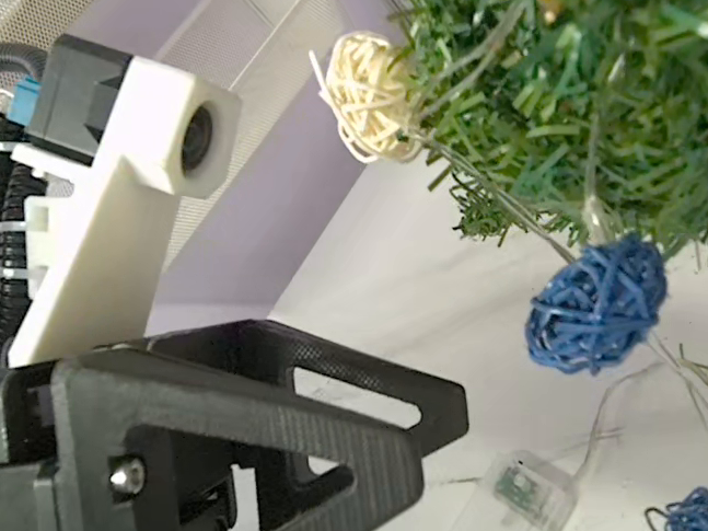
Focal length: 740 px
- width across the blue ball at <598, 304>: 2.3 centimetres
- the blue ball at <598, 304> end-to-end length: 3.6 centimetres
